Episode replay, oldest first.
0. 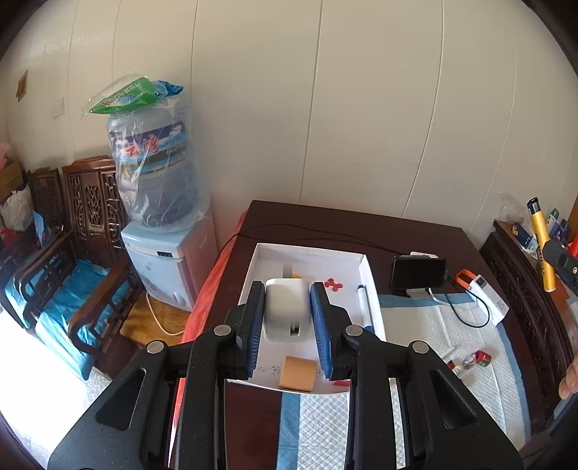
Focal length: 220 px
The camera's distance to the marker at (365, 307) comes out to 15.7 in.
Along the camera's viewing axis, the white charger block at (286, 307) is 4.0 in out.
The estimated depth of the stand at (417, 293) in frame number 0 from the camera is 16.9 in.
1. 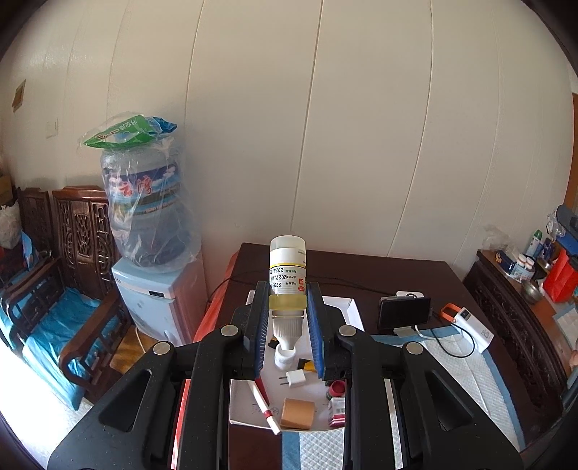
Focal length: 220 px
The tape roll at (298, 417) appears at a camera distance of 9.7 in.
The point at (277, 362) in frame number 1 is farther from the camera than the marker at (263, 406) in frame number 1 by 3.4 in.
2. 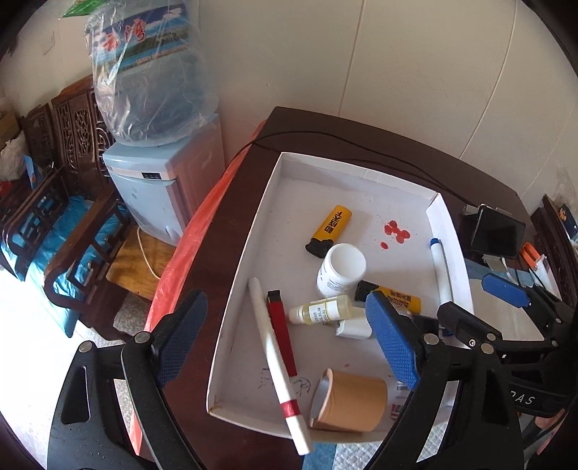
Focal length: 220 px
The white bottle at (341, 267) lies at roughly 6.6 in from the camera.
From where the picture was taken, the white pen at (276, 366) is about 5.7 in away.
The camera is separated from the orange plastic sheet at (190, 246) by 9.9 in.
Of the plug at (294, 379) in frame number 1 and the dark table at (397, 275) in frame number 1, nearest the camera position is the plug.
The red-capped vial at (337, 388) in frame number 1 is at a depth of 12.0 in.
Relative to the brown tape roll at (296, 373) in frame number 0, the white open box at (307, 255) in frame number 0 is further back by 9.2 in.
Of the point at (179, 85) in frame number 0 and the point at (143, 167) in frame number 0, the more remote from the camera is the point at (179, 85) in frame number 0.
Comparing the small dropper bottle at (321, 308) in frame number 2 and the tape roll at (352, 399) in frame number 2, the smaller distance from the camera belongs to the tape roll.
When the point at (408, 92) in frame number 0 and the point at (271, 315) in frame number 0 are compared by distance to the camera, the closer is the point at (271, 315) in frame number 0.
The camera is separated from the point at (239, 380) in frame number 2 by 6.3 in.
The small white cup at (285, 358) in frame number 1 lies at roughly 13.0 in from the camera.
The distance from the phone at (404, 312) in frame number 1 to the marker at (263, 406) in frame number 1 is 14.8 in.
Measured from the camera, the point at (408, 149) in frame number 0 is 23.6 in away.
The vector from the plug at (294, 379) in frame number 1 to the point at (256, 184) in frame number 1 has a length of 22.0 in.
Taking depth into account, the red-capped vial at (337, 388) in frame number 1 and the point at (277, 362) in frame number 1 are 4.6 in apart.
